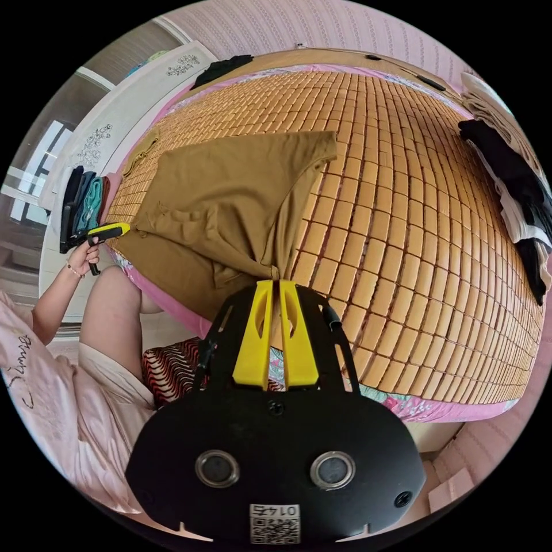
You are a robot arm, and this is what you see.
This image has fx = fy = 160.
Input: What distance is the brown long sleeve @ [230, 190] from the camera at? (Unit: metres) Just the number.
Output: 0.205
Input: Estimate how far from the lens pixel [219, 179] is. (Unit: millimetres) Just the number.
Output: 215
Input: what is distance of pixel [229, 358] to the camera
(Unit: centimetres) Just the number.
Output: 6.4
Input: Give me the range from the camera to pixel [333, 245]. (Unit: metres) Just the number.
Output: 0.160
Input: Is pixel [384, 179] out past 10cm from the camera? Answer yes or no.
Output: yes
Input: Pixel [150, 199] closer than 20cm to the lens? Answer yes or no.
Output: no
